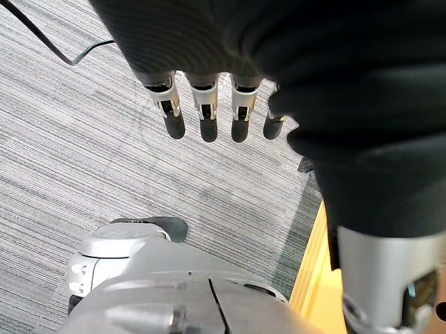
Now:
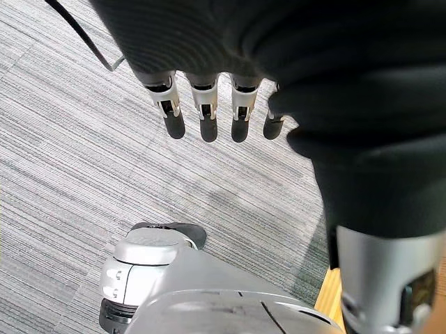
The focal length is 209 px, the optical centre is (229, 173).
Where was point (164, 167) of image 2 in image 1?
[141, 161]
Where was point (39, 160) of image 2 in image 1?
[6, 159]
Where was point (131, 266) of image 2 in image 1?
[97, 260]
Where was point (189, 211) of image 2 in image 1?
[169, 204]
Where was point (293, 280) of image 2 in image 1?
[275, 266]
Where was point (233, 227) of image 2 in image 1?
[214, 218]
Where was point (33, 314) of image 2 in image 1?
[9, 318]
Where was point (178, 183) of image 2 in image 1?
[156, 177]
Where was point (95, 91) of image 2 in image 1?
[62, 84]
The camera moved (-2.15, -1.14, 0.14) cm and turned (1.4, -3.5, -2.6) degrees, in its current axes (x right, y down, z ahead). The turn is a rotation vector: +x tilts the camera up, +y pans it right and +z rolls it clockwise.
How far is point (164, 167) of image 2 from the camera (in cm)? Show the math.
In image 1: (141, 161)
Lens distortion: small
With the camera's turn undone = (141, 161) rotated by (-1.4, 3.5, 2.6) degrees = (156, 163)
Disparity in x = 156 - 164 = -8 px, too small to triangulate
Estimated depth ~ 56.6 cm
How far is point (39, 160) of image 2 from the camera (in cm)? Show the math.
In image 1: (6, 159)
Lens distortion: small
With the camera's turn undone = (6, 159) rotated by (-1.4, 3.5, 2.6) degrees = (33, 156)
Disparity in x = 33 - 39 = -6 px, too small to triangulate
Estimated depth ~ 50.1 cm
